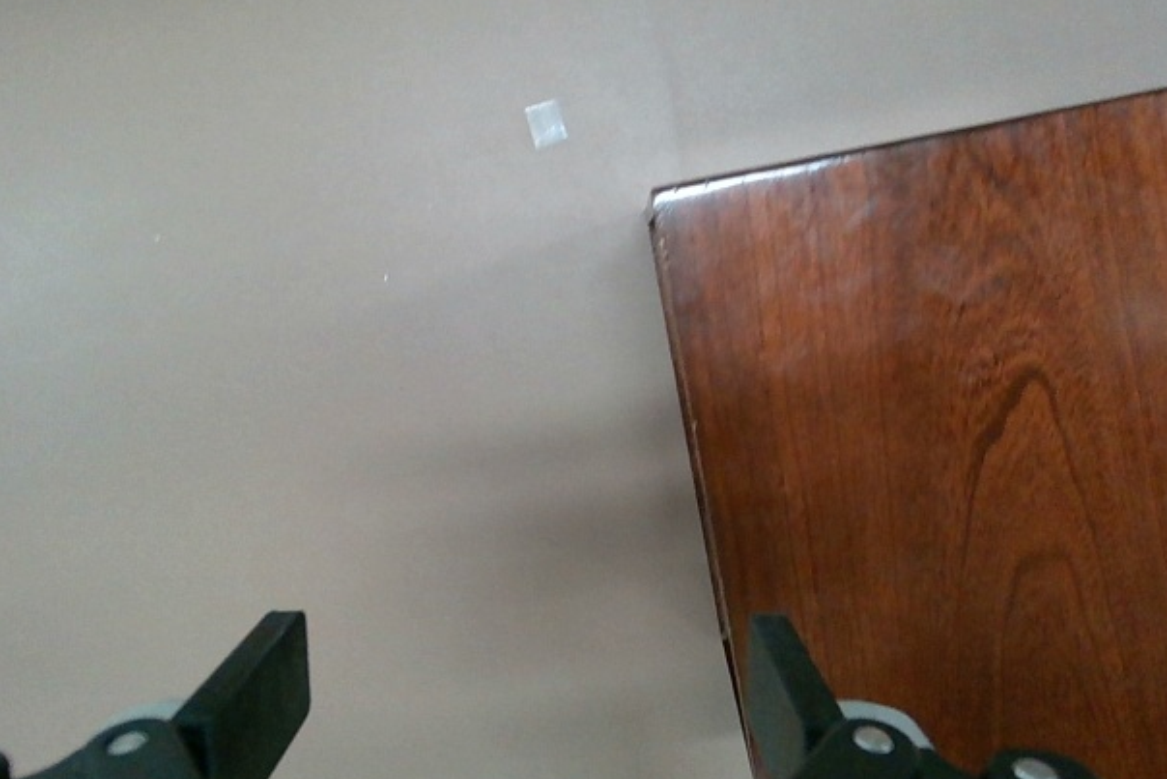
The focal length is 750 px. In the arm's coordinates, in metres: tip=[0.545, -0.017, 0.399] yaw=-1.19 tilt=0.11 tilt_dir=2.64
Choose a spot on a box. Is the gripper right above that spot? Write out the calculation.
Box: at (957, 457)
Going straight down, the gripper lands at: (606, 347)
Offset right in the image ≈ 0.173 m
Offset up in the image ≈ -0.022 m
Image right, in the arm's axes = (cos(yaw), sin(yaw)) = (cos(-1.19), sin(-1.19)) = (0.372, -0.928)
Image up, in the arm's axes = (-sin(yaw), cos(yaw)) = (0.928, 0.372)
Move = offset right * image right + offset up * image up = 0.173 * (0.372, -0.928) + (-0.022) * (0.928, 0.372) = (0.044, -0.169) m
New position = tip + move = (0.545, -0.017) + (0.044, -0.169) = (0.589, -0.186) m
Distance to move = sqrt(0.044^2 + (-0.169)^2) = 0.175 m
Lined up (within 0.02 m)? 0.175 >= 0.02, so no
